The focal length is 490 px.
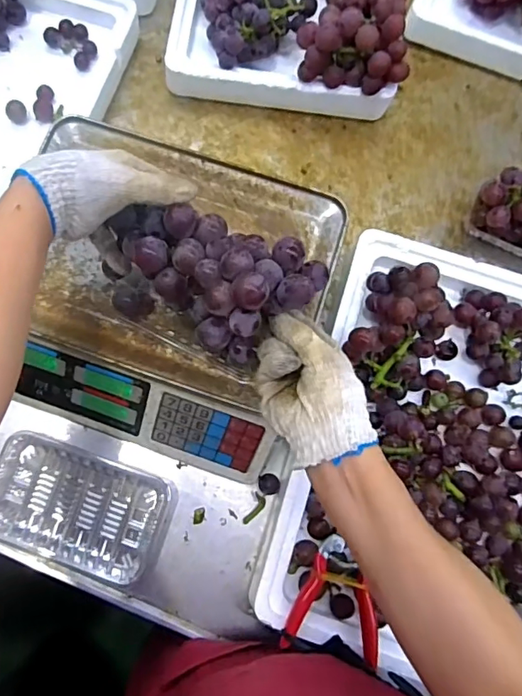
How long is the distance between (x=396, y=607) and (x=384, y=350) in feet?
0.924

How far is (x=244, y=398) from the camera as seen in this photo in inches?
18.75

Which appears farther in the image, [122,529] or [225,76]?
[225,76]

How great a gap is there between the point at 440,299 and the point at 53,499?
46.5 cm

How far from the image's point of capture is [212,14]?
660mm

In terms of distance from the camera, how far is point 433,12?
751mm

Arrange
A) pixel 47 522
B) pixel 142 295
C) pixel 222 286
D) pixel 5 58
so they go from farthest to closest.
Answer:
pixel 5 58 > pixel 47 522 > pixel 142 295 > pixel 222 286

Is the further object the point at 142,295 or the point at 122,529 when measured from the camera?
the point at 122,529

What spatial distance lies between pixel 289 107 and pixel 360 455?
50.4 centimetres

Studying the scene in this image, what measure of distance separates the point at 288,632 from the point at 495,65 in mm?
784

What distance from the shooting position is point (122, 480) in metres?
0.529

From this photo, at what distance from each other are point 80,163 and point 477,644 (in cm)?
42.5

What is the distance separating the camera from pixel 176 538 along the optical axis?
1.764 ft

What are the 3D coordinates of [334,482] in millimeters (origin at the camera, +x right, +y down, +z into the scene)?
(51, 101, 380)

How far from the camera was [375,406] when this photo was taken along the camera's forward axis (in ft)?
1.936

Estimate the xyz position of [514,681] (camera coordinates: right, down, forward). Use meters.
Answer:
(0.153, 0.209, 0.335)

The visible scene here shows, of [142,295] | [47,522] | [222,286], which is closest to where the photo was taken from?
[222,286]

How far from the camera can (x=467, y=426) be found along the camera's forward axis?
1.954 ft

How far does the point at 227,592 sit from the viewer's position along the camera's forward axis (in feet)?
1.759

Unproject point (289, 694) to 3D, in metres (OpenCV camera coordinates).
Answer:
(0.017, 0.233, 0.335)

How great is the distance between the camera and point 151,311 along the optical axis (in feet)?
1.587

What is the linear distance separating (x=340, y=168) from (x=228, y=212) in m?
0.240
